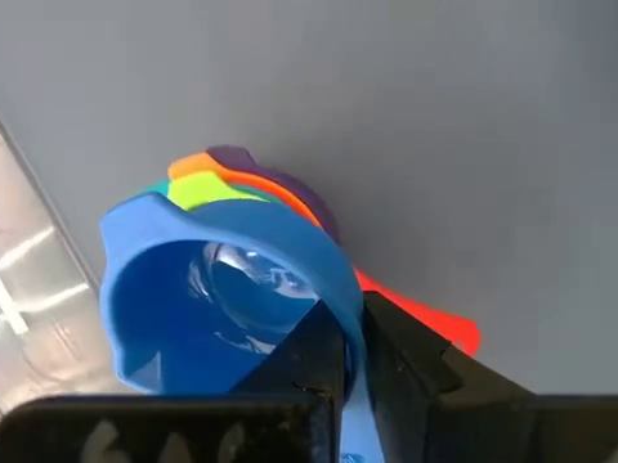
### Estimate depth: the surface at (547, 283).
Roughly 21.1 cm

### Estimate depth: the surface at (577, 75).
Roughly 18.6 cm

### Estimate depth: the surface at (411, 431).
Roughly 6.4 cm

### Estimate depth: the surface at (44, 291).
Roughly 23.2 cm

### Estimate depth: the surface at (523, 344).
Roughly 21.9 cm

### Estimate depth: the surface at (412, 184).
Roughly 20.5 cm

